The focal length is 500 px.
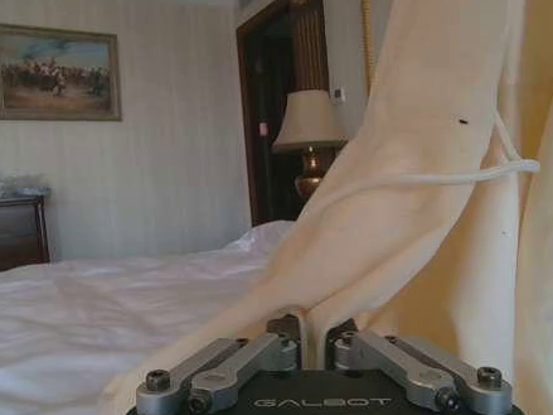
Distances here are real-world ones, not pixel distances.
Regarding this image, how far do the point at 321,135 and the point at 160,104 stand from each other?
5.233 feet

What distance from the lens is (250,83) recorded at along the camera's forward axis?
13.044 ft

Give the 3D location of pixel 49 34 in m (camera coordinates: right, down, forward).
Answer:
(-1.528, -1.163, 3.356)

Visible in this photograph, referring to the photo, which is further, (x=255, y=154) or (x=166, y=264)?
(x=255, y=154)

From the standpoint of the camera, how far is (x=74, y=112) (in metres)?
3.430

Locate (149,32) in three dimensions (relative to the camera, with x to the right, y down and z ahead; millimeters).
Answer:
(-943, -1299, 3700)

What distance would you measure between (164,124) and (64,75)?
749 mm

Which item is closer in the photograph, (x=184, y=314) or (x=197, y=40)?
(x=184, y=314)

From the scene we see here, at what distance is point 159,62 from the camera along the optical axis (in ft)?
12.253

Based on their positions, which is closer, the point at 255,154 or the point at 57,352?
the point at 57,352

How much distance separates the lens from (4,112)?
126.47 inches

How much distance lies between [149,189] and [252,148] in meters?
0.878

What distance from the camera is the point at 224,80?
399.4 cm

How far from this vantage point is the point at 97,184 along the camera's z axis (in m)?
3.501

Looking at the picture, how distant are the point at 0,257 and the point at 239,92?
2.161 metres

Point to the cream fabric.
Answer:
[480, 220]

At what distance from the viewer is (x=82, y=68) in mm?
3457

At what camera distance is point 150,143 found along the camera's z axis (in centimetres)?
369.3
